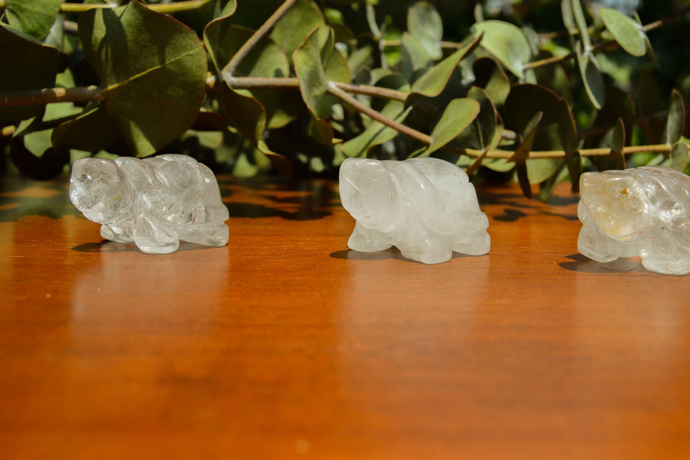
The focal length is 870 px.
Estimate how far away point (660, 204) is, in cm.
20.9
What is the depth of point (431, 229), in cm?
21.3
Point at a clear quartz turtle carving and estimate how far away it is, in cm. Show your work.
Location: (151, 201)
Endpoints: (69, 185), (226, 217)
Span in the image = √((226 - 69)² + (217 - 185)²) = 160 px
Real span ≈ 4.0 cm
Distance from the camera = focal length × real span / span in the image = 870 × 4.0 / 160 = 21.8 cm
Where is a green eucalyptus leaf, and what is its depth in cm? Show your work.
Location: (145, 72)
Endpoints: (116, 8), (176, 138)
Span in the image = √((176 - 116)² + (138 - 8)²) = 143 px
Real span ≈ 3.8 cm
Distance from the camera = focal length × real span / span in the image = 870 × 3.8 / 143 = 23.1 cm
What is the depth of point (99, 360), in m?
0.152
